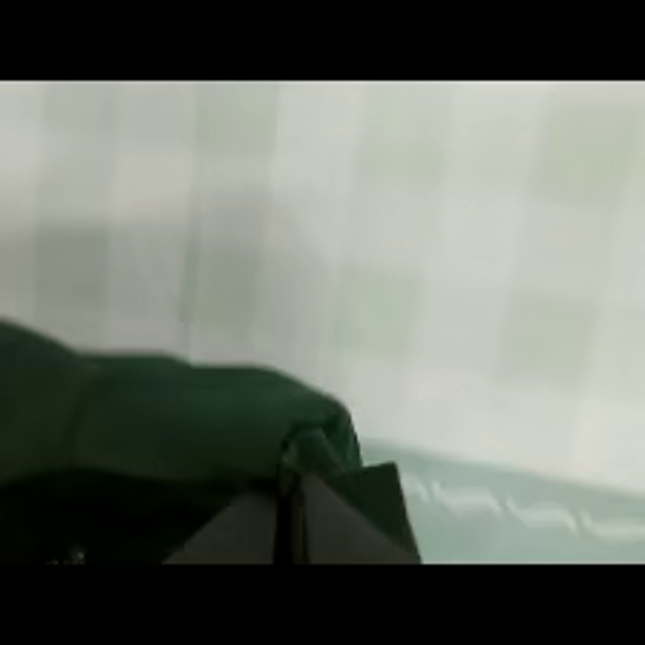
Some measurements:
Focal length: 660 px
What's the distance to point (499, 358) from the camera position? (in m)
0.319 m
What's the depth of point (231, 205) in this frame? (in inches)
13.0 in
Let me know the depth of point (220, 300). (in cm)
33.9 cm
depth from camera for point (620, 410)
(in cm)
31.2 cm
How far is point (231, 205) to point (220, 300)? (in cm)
4.8 cm
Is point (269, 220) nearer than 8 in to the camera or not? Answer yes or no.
no
